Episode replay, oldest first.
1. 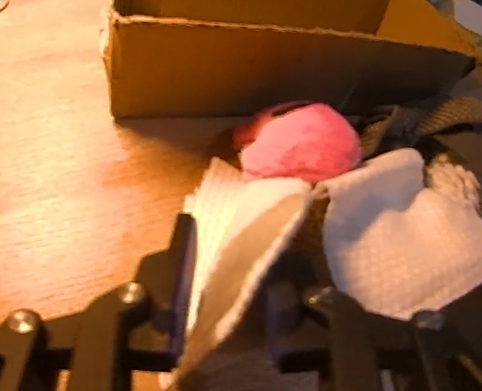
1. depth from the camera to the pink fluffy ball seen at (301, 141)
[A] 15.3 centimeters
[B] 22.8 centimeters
[A] 15.3 centimeters
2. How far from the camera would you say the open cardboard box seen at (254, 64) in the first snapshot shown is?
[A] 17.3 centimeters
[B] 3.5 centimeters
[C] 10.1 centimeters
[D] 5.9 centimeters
[A] 17.3 centimeters
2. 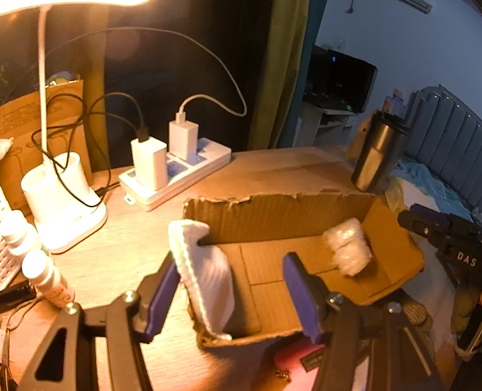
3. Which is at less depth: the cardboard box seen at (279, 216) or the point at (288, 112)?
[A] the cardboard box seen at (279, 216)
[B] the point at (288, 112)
[A] the cardboard box seen at (279, 216)
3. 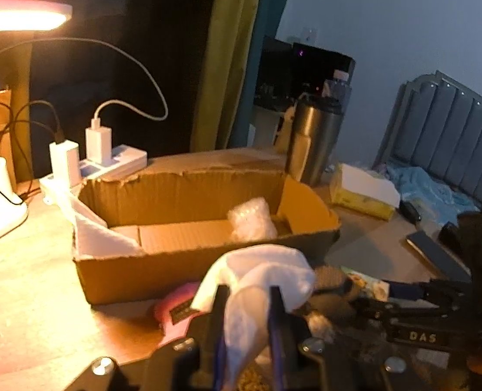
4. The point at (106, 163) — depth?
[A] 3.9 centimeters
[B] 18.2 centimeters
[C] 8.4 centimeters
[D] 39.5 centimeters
[D] 39.5 centimeters
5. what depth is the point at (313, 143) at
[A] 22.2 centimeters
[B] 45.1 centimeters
[B] 45.1 centimeters
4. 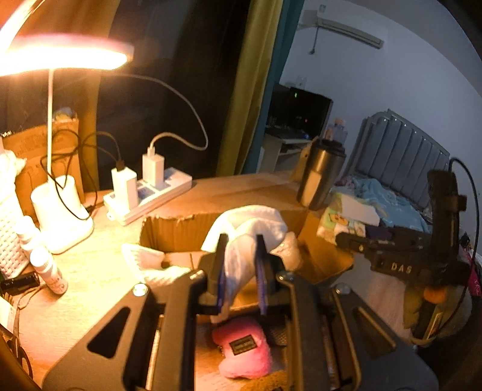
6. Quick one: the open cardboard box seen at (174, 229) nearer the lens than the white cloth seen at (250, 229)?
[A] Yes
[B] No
[B] No
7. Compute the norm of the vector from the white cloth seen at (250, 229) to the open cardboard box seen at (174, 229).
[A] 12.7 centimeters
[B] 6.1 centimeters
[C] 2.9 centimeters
[A] 12.7 centimeters
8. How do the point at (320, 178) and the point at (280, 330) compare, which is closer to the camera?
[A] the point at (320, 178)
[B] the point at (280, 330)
[B] the point at (280, 330)
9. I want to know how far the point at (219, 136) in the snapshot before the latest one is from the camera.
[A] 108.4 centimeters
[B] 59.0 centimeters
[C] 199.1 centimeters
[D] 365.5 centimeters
[A] 108.4 centimeters
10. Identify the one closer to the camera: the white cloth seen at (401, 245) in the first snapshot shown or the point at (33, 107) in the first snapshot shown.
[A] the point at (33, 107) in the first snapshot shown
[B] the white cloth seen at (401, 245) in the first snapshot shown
[B] the white cloth seen at (401, 245) in the first snapshot shown
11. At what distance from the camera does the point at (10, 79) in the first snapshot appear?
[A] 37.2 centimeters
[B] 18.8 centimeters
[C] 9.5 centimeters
[B] 18.8 centimeters
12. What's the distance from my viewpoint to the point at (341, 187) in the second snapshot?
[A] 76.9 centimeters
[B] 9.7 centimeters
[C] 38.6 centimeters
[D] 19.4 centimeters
[C] 38.6 centimeters
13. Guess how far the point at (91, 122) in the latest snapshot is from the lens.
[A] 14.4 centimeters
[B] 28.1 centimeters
[B] 28.1 centimeters
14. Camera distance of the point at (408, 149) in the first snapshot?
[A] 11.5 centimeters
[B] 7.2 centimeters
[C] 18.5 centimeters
[C] 18.5 centimeters
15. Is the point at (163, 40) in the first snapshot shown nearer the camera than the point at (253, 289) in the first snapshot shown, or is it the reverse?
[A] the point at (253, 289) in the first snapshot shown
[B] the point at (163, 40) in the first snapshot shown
[A] the point at (253, 289) in the first snapshot shown
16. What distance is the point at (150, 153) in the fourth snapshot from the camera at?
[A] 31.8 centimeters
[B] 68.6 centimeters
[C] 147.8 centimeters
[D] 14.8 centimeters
[A] 31.8 centimeters
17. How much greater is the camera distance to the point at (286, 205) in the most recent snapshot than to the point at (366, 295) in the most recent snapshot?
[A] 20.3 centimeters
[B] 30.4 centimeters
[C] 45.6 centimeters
[A] 20.3 centimeters
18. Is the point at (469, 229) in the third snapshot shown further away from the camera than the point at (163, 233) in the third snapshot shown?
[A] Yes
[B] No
[B] No
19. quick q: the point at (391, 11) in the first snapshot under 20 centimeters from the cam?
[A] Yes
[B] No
[B] No
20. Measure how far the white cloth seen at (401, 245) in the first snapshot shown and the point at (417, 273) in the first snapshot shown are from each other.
1.5 centimeters
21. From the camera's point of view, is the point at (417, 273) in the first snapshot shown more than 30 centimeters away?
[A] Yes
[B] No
[B] No
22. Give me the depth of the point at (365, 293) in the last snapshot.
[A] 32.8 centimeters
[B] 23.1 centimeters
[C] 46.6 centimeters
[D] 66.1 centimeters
[B] 23.1 centimeters
